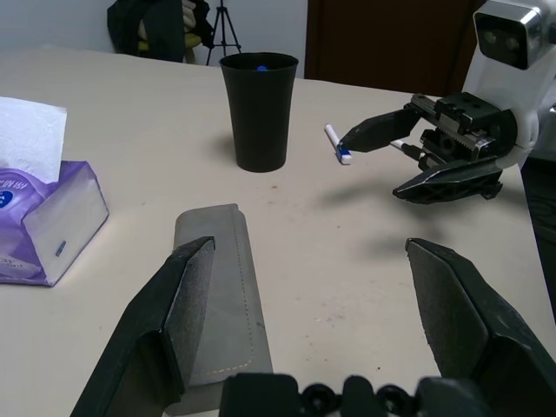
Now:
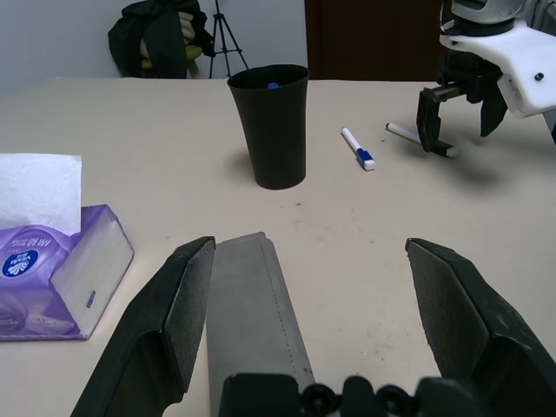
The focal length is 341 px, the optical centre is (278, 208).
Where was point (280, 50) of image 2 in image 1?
[278, 51]
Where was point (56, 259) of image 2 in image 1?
[30, 202]
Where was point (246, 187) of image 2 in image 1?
[226, 167]
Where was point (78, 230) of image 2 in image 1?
[56, 180]
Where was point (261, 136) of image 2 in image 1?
[246, 117]
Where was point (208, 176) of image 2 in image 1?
[191, 153]
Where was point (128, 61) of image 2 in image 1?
[124, 39]
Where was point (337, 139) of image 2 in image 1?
[320, 134]
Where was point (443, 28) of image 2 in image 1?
moved
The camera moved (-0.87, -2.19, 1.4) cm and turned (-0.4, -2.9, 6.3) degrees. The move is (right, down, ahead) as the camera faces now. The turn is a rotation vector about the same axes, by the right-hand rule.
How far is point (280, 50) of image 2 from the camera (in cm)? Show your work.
Same point in image 1: (278, 51)
Lens distortion: small
Corrected for the turn = (278, 51) rotated by (0.4, 2.9, -6.3) degrees = (278, 48)
Shift in x = 278 - 280 = -2 px, too small to triangulate
Depth ≈ 218.3 cm
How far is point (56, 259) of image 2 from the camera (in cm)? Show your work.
Same point in image 1: (30, 202)
Lens distortion: small
Corrected for the turn = (30, 202) rotated by (0.4, 2.9, -6.3) degrees = (56, 225)
Shift in y = 225 - 259 = -34 px
Pixels from centre = 225 - 208 = 17 px
Depth = (focal length · move down - pixels from centre · move ahead) / shift = (341 · (-2.19) - 17 · 1.4) / (-34) = (-746.79 - 23.8) / (-34) = -770.59 / (-34) = 22.7 cm
